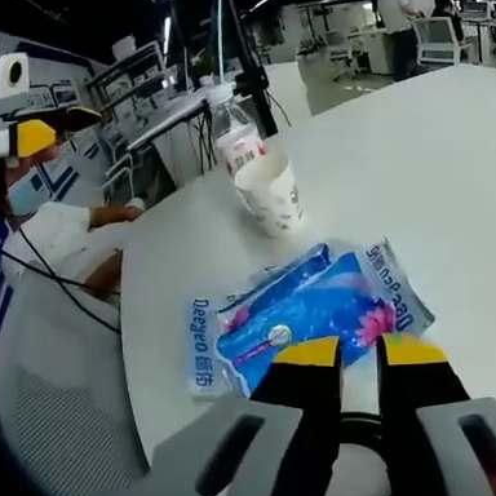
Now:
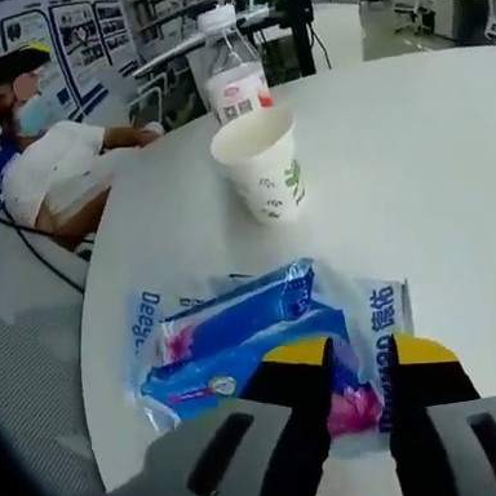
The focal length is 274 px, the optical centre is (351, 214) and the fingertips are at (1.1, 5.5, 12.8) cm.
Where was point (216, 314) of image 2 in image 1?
[262, 293]
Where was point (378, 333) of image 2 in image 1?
[379, 269]
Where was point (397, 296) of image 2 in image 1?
[383, 251]
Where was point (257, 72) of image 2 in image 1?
[254, 131]
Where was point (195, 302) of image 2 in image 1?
[239, 296]
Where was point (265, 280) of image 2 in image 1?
[294, 264]
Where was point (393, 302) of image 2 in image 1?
[382, 250]
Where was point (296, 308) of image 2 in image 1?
[320, 268]
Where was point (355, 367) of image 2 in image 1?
[369, 292]
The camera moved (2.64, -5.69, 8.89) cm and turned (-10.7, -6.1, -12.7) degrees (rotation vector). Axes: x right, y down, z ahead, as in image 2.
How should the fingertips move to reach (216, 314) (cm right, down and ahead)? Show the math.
Match in image 1: (262, 293)
Lens distortion: too large to triangulate
Depth: about 15.3 cm
Right of the camera: about -8.8 cm
Down from the camera: about 6.5 cm
Offset = (right, down, depth) - fingertips = (-8.8, 6.5, 15.3) - (1.1, 5.5, 12.8) = (-9.9, 1.0, 2.5) cm
If I closed now, would that point be between the fingertips? no
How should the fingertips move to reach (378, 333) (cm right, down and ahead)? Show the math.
Match in image 1: (379, 269)
Lens distortion: too large to triangulate
Depth: about 14.8 cm
Right of the camera: about 1.6 cm
Down from the camera: about 7.0 cm
Offset = (right, down, depth) - fingertips = (1.6, 7.0, 14.8) - (1.1, 5.5, 12.8) = (0.5, 1.5, 2.0) cm
If I closed now, would that point be between the fingertips? no
